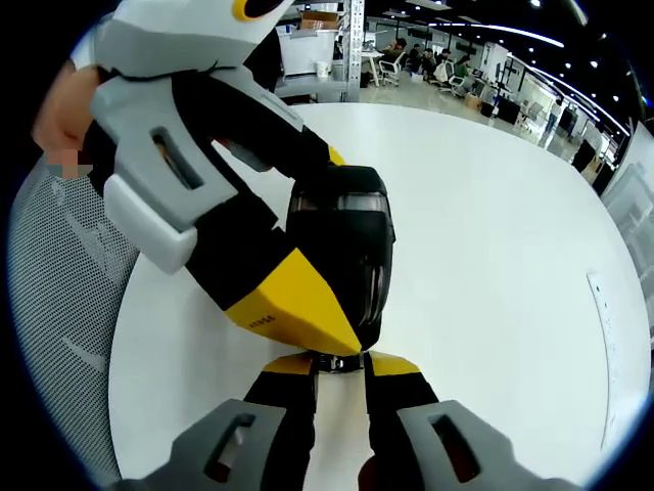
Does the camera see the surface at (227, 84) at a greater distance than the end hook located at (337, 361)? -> No.
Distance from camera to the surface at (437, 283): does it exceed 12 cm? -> Yes.
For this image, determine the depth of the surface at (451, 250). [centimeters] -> Around 16.9 cm.
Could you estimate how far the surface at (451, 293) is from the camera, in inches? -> Around 5.8 in.
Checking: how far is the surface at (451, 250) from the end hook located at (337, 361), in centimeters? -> Around 13.1 cm.
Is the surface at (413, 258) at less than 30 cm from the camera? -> Yes.
